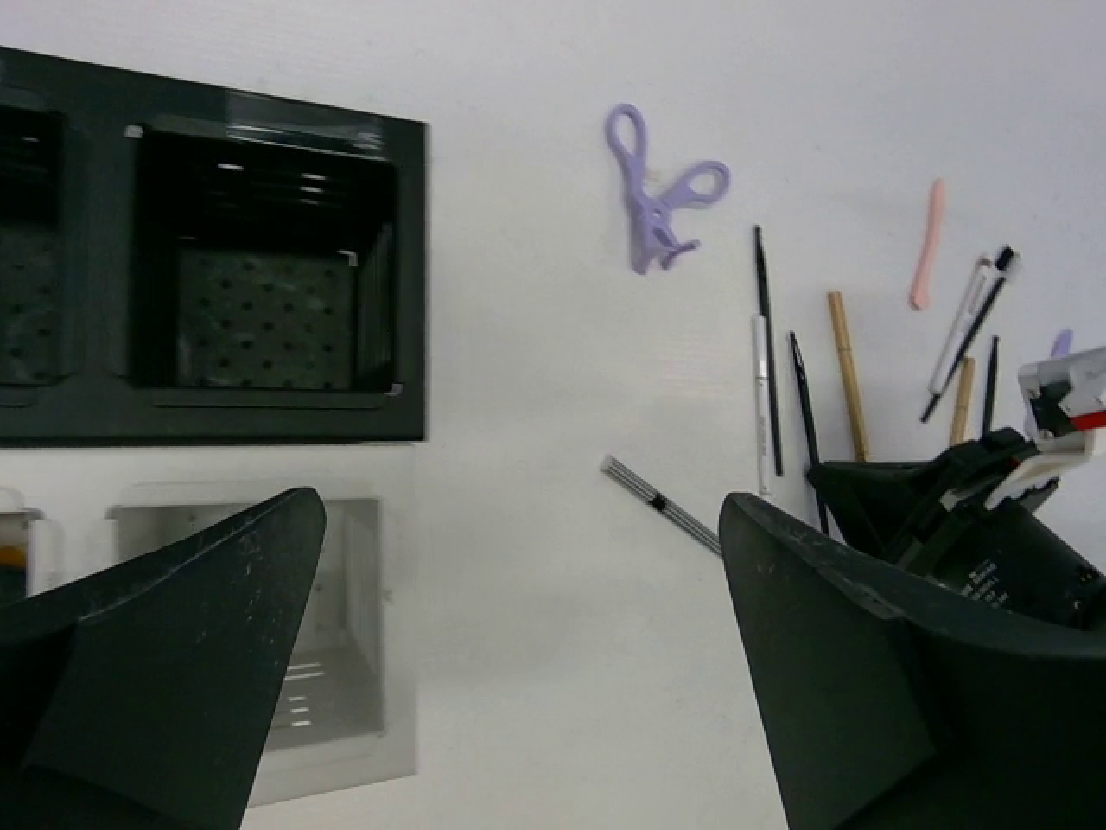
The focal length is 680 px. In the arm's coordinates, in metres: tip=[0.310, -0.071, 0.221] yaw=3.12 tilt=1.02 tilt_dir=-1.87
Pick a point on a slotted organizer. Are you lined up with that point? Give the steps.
Slotted organizer: pixel (263, 272)
Going straight down, the gripper lands at: (367, 487)
Gap right in the image ~ -0.052 m
Gap up in the image ~ 0.094 m
Image right, in the arm's axes = (cos(yaw), sin(yaw)) = (cos(3.12), sin(3.12)) = (-1.000, 0.022)
Image up, in the arm's axes = (-sin(yaw), cos(yaw)) = (-0.022, -1.000)
Move = gap right * image right + gap up * image up = -0.052 * (-1.000, 0.022) + 0.094 * (-0.022, -1.000) = (0.050, -0.095) m
Target = tip + move = (0.310, -0.071) + (0.050, -0.095) = (0.360, -0.166) m
Distance to move = sqrt(0.050**2 + (-0.095)**2) = 0.107 m
Lined up (within 0.02 m)? 0.107 >= 0.02, so no
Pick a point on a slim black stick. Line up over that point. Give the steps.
Slim black stick: pixel (762, 267)
Going straight down, the gripper lands at: (367, 487)
Gap right in the image ~ 0.242 m
Gap up in the image ~ 0.139 m
Image right, in the arm's axes = (cos(yaw), sin(yaw)) = (cos(3.12), sin(3.12)) = (-1.000, 0.022)
Image up, in the arm's axes = (-sin(yaw), cos(yaw)) = (-0.022, -1.000)
Move = gap right * image right + gap up * image up = 0.242 * (-1.000, 0.022) + 0.139 * (-0.022, -1.000) = (-0.245, -0.134) m
Target = tip + move = (0.310, -0.071) + (-0.245, -0.134) = (0.065, -0.205) m
Distance to move = sqrt((-0.245)**2 + (-0.134)**2) = 0.279 m
Lined up already (within 0.02 m)? 0.279 >= 0.02, so no
